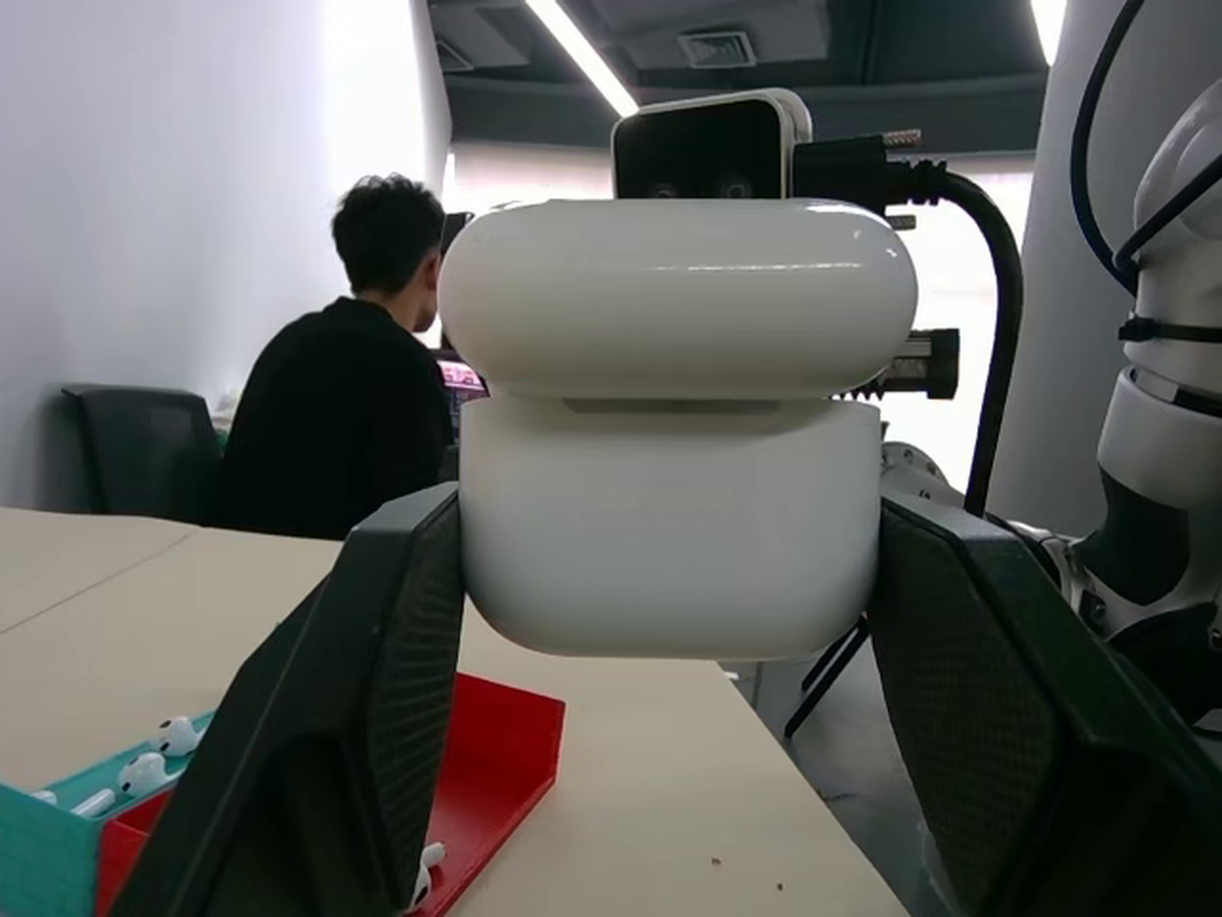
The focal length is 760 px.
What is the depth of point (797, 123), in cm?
18.5
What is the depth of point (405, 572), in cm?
7.3
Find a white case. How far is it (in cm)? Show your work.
Position in the image: (673, 442)
Opposite edges: (678, 201), (678, 658)
Span in the image = 658 − 201 = 457 px
Real span ≈ 5.1 cm
Distance = focal length × real span / span in the image = 760 × 5.1 / 457 = 8.5 cm
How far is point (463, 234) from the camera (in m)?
0.080
